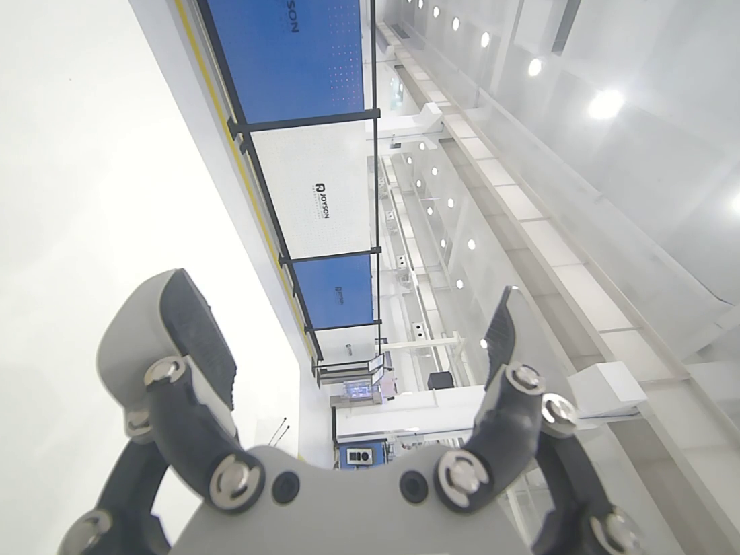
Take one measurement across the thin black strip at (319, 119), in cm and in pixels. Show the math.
True size ≈ 89.0 cm
Edge pixels: (237, 129), (380, 113)
Size in pixels = √((380 - 237)² + (129 - 113)²) = 144 px
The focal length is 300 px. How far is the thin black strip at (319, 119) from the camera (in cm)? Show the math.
Depth = focal length · true size / size in pixels = 300 · 89.0 / 144 = 185.4 cm
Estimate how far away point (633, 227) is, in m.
3.076
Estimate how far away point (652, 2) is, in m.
2.605
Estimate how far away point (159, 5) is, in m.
1.337
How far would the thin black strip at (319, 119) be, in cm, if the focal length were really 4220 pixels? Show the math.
Depth = focal length · true size / size in pixels = 4220 · 89.0 / 144 = 2608.2 cm
